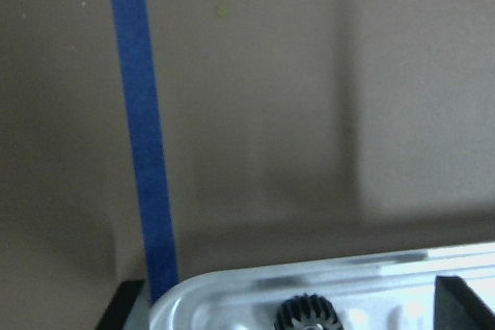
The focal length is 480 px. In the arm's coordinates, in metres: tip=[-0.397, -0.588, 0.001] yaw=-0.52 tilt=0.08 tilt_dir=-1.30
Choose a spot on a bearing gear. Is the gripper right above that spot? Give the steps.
Bearing gear: at (308, 326)
Where the gripper would land: (287, 291)
Offset right in the image: about 0.006 m
Offset up in the image: about -0.008 m
Image right, in the arm's axes = (cos(yaw), sin(yaw)) = (cos(-0.52), sin(-0.52)) = (0.868, -0.497)
Image up, in the arm's axes = (-sin(yaw), cos(yaw)) = (0.497, 0.868)
Move = offset right * image right + offset up * image up = 0.006 * (0.868, -0.497) + (-0.008) * (0.497, 0.868) = (0.001, -0.010) m
New position = tip + move = (-0.397, -0.588) + (0.001, -0.010) = (-0.396, -0.598) m
Length of the move = sqrt(0.001^2 + (-0.010)^2) = 0.010 m
Lined up (within 0.02 m)? 0.010 < 0.02, so yes
